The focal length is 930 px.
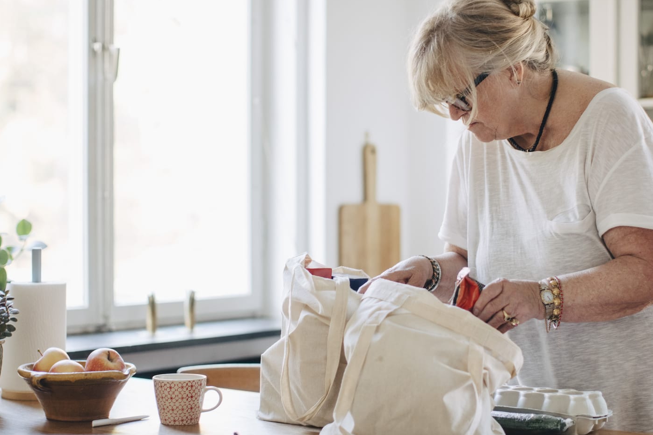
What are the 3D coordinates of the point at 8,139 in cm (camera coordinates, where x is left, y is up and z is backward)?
(86, 21, -256)

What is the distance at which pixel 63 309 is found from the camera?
73.8 inches

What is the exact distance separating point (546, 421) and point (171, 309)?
5.90ft

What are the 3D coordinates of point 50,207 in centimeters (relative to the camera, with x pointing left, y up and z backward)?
(78, 3, -266)

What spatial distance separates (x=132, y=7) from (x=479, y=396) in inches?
79.9

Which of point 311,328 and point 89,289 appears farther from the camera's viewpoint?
point 89,289

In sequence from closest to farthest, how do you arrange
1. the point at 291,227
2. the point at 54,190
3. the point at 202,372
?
the point at 202,372
the point at 54,190
the point at 291,227

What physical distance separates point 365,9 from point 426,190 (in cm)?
71

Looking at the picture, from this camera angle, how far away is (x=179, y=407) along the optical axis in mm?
1482

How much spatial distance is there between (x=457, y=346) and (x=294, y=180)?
6.59 feet

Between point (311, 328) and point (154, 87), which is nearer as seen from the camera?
point (311, 328)

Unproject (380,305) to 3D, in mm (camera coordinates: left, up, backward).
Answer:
(-76, -124, -1306)

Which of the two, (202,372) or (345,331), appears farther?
(202,372)

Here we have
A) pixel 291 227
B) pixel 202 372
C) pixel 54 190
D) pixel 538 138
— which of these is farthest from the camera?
pixel 291 227

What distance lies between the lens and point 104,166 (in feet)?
9.02

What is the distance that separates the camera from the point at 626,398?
157cm

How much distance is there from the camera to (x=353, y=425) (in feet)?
4.19

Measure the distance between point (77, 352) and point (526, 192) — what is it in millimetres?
1210

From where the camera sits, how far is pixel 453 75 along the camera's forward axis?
1.58 metres

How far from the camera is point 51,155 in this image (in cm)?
266

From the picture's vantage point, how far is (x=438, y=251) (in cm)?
350

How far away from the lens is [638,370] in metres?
1.56

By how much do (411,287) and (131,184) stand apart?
1738 mm
